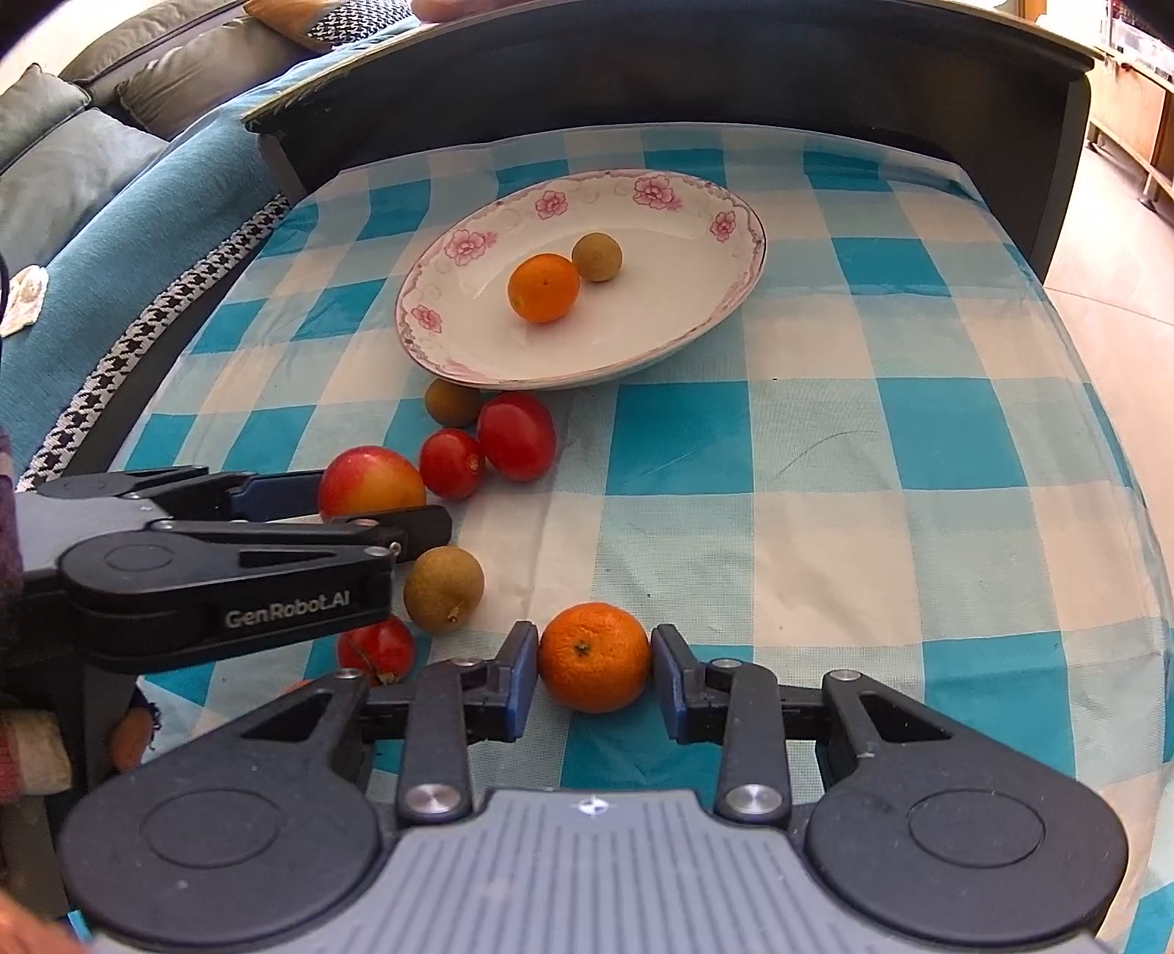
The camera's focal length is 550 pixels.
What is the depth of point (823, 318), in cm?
22.7
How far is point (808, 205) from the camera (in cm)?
27.8
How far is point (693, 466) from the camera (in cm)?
20.3
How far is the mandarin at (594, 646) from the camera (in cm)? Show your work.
Real size ≈ 2.9 cm
Opposite edges: (594, 602), (594, 713)
Size in pixels = 713 - 602 = 111 px
Depth = focal length * real size / size in pixels = 550 * 2.9 / 111 = 14.4 cm
